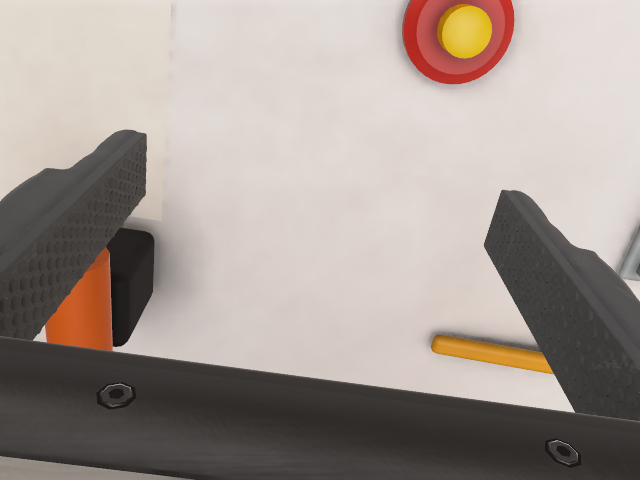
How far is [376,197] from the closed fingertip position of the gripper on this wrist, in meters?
0.191

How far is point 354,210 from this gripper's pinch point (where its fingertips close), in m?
0.193

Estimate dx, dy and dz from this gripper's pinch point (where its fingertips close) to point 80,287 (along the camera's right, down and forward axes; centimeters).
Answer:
(-12.8, 4.3, 9.0)

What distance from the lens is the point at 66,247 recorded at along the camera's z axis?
138 millimetres

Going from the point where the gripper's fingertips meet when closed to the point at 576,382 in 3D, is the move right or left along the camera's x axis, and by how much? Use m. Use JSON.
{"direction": "right", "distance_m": 0.062}

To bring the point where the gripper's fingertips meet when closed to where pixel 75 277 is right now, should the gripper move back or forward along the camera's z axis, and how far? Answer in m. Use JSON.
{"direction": "back", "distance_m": 0.060}

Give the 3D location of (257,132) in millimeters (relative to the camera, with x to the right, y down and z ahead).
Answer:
(-42, -72, 374)

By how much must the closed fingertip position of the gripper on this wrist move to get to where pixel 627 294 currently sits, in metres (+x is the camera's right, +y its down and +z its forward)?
(0.078, 0.032, -0.063)

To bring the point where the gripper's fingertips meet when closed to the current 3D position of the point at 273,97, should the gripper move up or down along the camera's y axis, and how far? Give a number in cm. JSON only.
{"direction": "up", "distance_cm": 7.5}

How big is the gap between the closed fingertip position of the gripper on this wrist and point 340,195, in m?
0.188

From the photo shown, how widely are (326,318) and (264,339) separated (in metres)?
0.054

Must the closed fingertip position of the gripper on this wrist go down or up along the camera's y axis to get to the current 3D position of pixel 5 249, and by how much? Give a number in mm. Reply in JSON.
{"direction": "down", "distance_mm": 20}

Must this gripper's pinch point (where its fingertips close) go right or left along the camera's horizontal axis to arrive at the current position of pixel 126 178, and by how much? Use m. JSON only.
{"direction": "left", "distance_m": 0.063}

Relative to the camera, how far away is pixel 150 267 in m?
0.402

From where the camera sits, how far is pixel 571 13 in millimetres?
340

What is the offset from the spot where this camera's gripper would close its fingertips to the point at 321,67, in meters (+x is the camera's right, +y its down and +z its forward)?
(0.000, -0.091, 0.148)

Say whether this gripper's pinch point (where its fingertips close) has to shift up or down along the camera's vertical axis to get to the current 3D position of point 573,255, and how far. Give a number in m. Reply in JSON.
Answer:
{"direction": "down", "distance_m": 0.022}

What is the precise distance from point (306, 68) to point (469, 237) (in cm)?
16.7

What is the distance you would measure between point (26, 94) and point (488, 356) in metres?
0.379

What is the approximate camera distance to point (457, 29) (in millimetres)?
314
